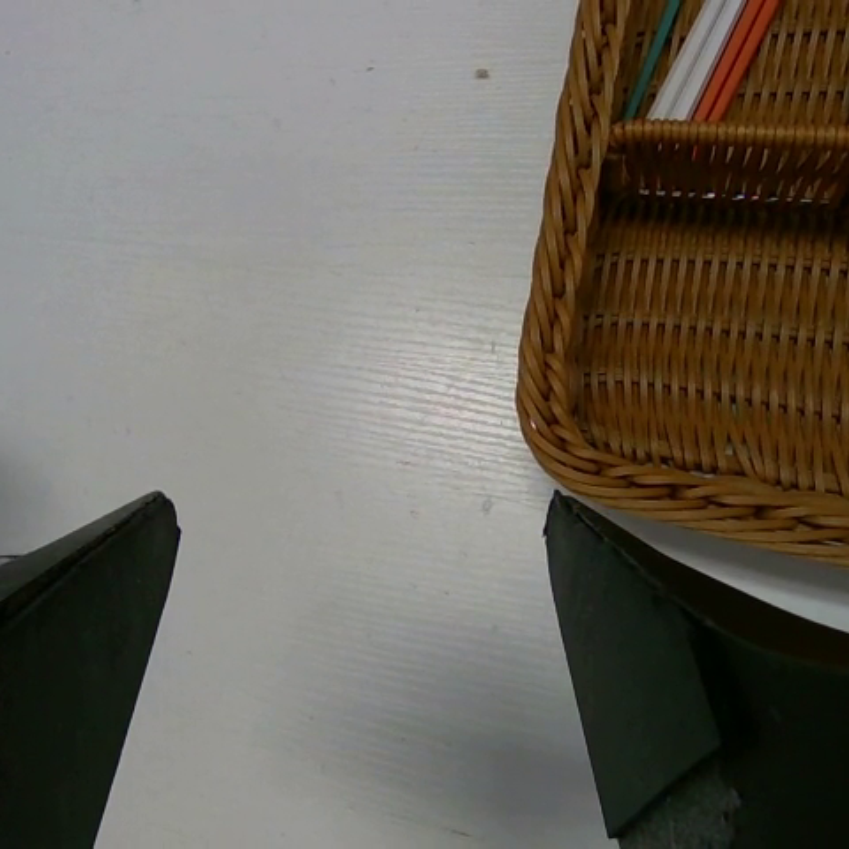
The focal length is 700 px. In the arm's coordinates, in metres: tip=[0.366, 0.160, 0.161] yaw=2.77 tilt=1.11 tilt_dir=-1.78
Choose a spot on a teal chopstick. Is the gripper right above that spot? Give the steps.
Teal chopstick: at (646, 69)
Going straight down, the gripper lands at: (479, 541)
Error right in the image ≈ 0.076 m
Error up in the image ≈ 0.190 m
Image right, in the arm's axes = (cos(yaw), sin(yaw)) = (cos(2.77), sin(2.77)) = (-0.932, 0.363)
Image up, in the arm's axes = (-sin(yaw), cos(yaw)) = (-0.363, -0.932)
Move = error right × image right + error up × image up = 0.076 × (-0.932, 0.363) + 0.190 × (-0.363, -0.932) = (-0.140, -0.149) m
Target = tip + move = (0.366, 0.160) + (-0.140, -0.149) = (0.226, 0.011) m
Distance to move = √((-0.140)² + (-0.149)²) = 0.204 m
Lined up (within 0.02 m)? 0.204 ≥ 0.02, so no
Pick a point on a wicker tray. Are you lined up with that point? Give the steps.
Wicker tray: at (736, 349)
Going straight down, the gripper lands at: (479, 541)
Error right in the image ≈ 0.102 m
Error up in the image ≈ 0.072 m
Image right, in the arm's axes = (cos(yaw), sin(yaw)) = (cos(2.77), sin(2.77)) = (-0.932, 0.363)
Image up, in the arm's axes = (-sin(yaw), cos(yaw)) = (-0.363, -0.932)
Move = error right × image right + error up × image up = 0.102 × (-0.932, 0.363) + 0.072 × (-0.363, -0.932) = (-0.121, -0.030) m
Target = tip + move = (0.366, 0.160) + (-0.121, -0.030) = (0.245, 0.130) m
Distance to move = √((-0.121)² + (-0.030)²) = 0.125 m
Lined up (within 0.02 m)? 0.125 ≥ 0.02, so no
